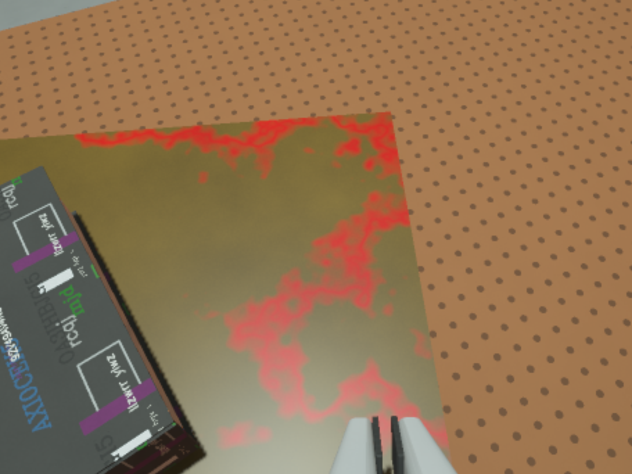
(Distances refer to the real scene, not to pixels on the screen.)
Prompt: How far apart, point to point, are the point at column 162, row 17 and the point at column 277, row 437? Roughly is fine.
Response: 254 millimeters.

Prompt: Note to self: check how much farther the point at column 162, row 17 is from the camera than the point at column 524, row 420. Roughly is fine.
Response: 128 millimeters.

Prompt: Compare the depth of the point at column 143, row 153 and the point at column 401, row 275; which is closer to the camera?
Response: The point at column 401, row 275.

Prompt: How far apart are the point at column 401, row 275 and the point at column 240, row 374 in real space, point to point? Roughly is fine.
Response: 77 millimeters.

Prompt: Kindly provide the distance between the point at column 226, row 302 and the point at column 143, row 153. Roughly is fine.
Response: 95 millimeters.

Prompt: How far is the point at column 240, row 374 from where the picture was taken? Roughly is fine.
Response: 230 millimeters.

